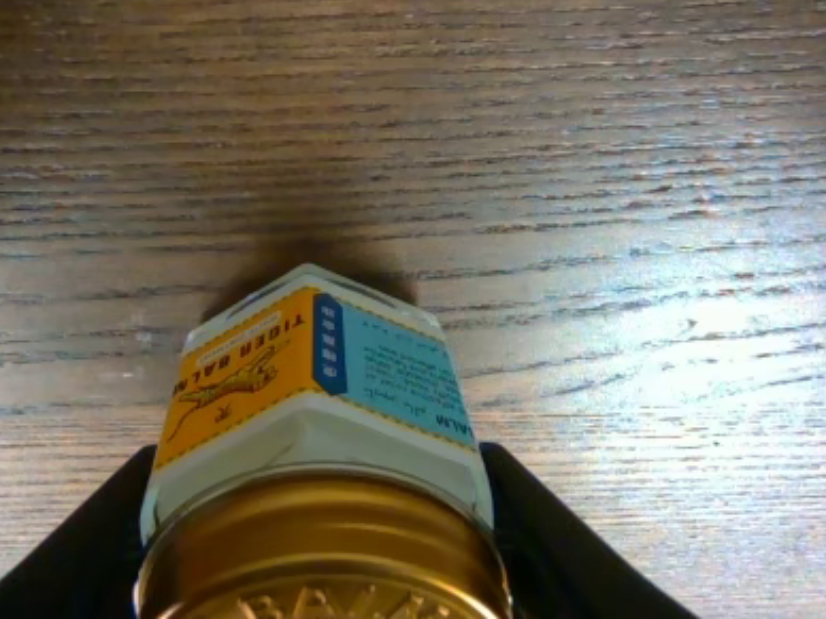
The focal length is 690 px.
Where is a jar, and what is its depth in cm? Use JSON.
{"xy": [326, 439], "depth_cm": 6.8}
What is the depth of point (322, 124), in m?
0.096
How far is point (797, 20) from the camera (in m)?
0.093
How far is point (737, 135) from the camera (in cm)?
10.0
